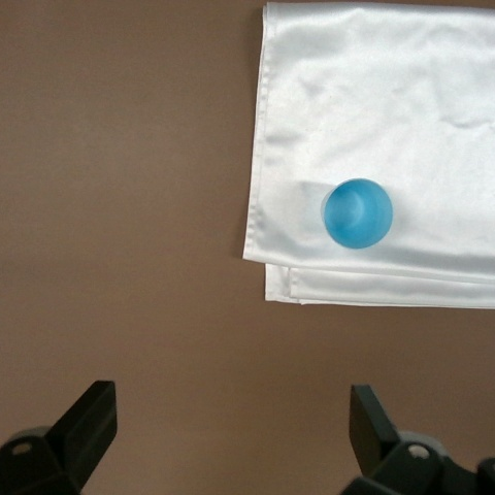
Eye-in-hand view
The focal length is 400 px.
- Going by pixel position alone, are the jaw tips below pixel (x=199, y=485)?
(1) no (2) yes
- 1
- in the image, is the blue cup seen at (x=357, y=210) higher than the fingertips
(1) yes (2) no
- 1
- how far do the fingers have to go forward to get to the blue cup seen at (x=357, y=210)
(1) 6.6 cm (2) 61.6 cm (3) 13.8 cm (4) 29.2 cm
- 4
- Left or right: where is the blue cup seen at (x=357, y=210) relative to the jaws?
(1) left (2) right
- 2
